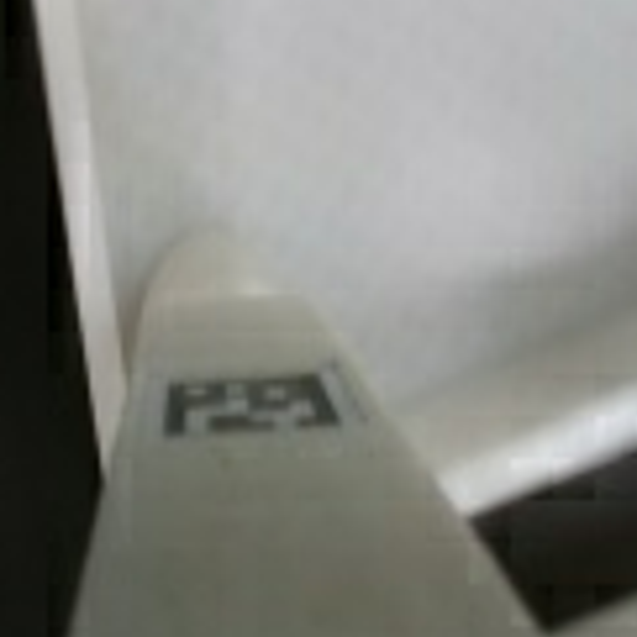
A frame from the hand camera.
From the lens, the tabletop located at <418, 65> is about 193 millimeters away.
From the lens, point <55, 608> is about 192 millimeters away.
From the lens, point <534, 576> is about 226 millimeters away.
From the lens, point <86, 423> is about 188 millimeters away.
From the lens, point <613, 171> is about 211 millimeters away.
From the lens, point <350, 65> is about 188 millimeters away.
